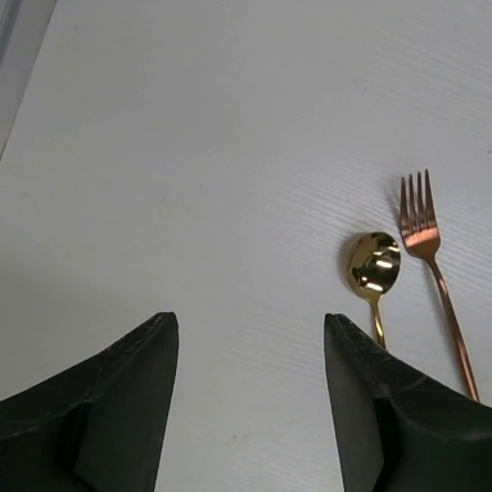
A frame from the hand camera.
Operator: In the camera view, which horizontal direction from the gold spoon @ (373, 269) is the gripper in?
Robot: Left
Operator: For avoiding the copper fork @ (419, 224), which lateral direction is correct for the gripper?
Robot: Left
